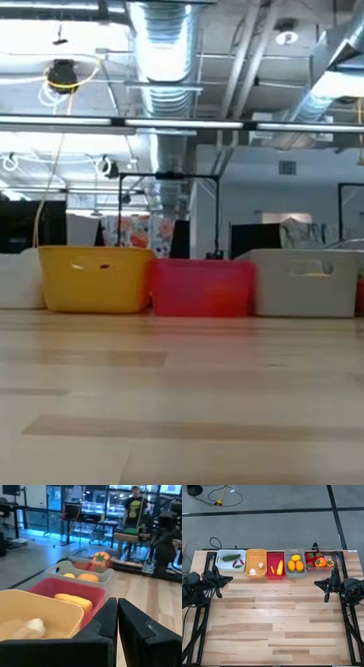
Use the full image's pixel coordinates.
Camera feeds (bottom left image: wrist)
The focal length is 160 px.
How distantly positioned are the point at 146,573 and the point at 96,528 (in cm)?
349.5

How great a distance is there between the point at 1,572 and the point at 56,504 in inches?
98.74

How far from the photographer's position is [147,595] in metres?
0.575

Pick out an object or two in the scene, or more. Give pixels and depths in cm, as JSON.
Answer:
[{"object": "table", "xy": [181, 602], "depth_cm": 54.4}]

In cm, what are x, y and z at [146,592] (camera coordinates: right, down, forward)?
(20.8, 6.3, 59.6)

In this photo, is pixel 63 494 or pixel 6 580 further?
pixel 63 494

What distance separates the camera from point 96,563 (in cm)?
62.0

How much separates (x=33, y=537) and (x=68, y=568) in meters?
4.965

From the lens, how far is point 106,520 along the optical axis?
12.855 feet

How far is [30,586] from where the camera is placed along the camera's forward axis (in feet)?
7.805

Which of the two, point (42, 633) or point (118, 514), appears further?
point (118, 514)

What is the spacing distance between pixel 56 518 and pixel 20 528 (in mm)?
1250

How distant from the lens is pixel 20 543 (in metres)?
4.215

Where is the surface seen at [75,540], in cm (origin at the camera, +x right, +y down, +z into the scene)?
(-41.0, -95.5, 450.7)

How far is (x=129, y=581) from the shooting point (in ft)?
2.235

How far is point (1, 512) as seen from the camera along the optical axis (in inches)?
145.02

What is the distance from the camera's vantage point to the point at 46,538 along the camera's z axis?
5172 mm

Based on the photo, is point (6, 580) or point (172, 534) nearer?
point (172, 534)
